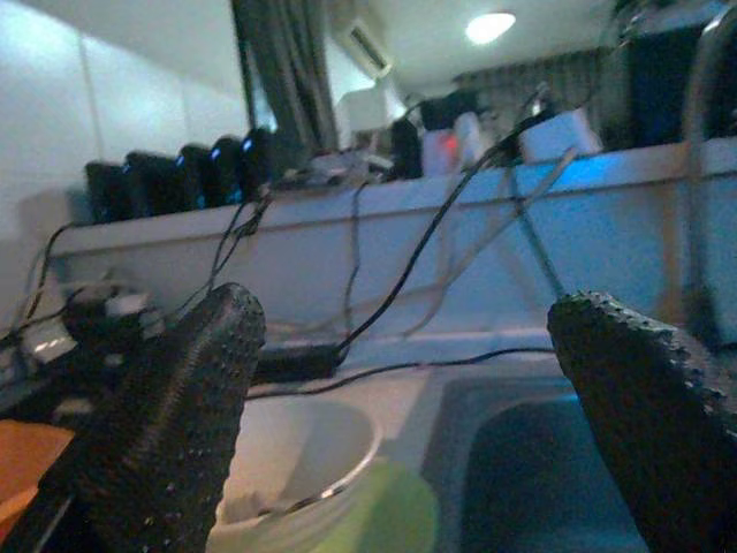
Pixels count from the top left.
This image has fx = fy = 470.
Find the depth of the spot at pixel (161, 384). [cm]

6.5 cm.

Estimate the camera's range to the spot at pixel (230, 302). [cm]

9.0 cm.

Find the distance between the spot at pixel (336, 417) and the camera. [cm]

33.3 cm.

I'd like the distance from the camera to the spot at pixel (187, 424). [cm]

6.6 cm.

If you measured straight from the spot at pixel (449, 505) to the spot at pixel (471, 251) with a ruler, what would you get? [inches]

12.3 in.

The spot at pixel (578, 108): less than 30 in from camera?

Yep.

